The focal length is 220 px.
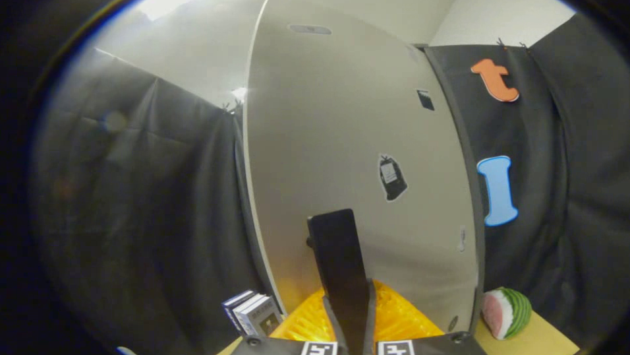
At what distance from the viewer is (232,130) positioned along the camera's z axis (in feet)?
3.94

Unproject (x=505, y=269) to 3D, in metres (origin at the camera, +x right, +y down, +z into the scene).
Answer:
(0.724, 0.404, 0.517)

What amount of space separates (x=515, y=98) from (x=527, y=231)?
609mm

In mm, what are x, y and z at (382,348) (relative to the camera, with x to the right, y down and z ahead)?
(21, 73, 53)

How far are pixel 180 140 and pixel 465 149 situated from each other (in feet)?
3.36

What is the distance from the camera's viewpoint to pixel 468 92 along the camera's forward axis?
60.7 cm

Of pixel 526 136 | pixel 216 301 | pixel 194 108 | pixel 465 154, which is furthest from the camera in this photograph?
pixel 194 108

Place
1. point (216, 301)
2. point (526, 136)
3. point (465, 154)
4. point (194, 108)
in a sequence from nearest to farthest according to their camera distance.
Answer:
point (465, 154) < point (526, 136) < point (216, 301) < point (194, 108)

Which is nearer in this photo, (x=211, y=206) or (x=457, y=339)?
(x=457, y=339)

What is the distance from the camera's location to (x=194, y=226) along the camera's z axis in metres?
0.81

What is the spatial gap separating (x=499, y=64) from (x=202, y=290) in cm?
165.4

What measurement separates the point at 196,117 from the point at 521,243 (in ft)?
5.17

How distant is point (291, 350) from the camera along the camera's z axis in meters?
0.06

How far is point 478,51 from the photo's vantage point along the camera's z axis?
1.865 ft

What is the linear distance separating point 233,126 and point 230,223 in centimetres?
64.1

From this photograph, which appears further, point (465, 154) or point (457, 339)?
point (465, 154)

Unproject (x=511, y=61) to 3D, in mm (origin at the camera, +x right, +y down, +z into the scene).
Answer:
(778, -628, 495)

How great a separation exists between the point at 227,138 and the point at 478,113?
3.974ft

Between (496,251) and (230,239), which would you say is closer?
(496,251)

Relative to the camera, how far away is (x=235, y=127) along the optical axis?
121.3 cm

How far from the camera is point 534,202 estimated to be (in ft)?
1.57

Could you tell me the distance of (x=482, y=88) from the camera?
580 mm

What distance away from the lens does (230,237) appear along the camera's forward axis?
3.180ft
